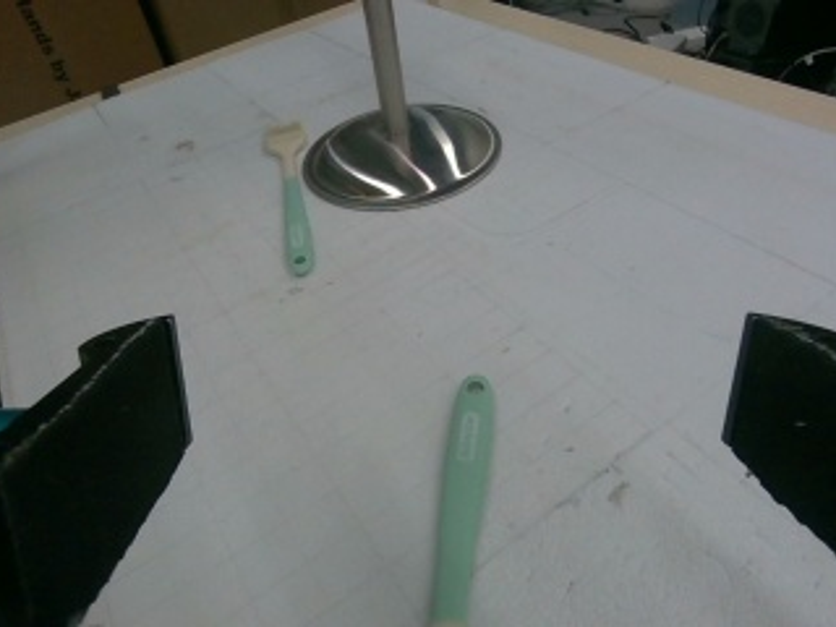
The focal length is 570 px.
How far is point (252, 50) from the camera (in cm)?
63.0
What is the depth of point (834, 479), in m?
0.070
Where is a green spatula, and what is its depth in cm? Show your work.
Position in the image: (461, 502)
Edges: (441, 499), (485, 504)
Apparent size = √((485 - 441)² + (504 - 499)²) = 44 px
Actual size ≈ 1.7 cm
Distance from the camera = focal length · actual size / apparent size = 570 · 1.7 / 44 = 22.0 cm
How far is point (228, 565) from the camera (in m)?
0.217
